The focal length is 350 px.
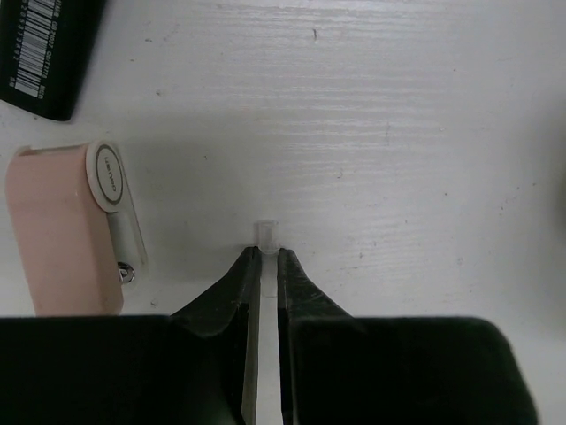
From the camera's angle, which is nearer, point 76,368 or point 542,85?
point 76,368

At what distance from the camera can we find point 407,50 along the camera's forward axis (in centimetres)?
12.9

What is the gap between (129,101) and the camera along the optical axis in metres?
0.125

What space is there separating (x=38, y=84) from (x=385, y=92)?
4.74 inches

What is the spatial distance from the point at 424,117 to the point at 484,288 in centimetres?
9.5

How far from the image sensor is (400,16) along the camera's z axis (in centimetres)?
12.4

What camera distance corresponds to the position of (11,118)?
0.405 feet

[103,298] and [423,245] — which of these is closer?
[103,298]

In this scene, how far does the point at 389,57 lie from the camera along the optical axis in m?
0.129

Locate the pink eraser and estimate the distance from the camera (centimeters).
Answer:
[62, 230], 10.6 centimeters

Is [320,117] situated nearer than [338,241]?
Yes

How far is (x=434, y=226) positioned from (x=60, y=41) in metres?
0.158

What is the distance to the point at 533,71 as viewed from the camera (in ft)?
0.447

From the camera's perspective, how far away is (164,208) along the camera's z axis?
142 millimetres

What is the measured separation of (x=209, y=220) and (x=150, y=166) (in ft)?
0.103

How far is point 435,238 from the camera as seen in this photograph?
160 mm

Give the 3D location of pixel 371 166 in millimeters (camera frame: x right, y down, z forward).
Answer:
(36, -21, 144)

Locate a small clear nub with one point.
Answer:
(265,232)

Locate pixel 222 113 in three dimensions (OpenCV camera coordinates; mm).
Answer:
(-24, -39, 130)
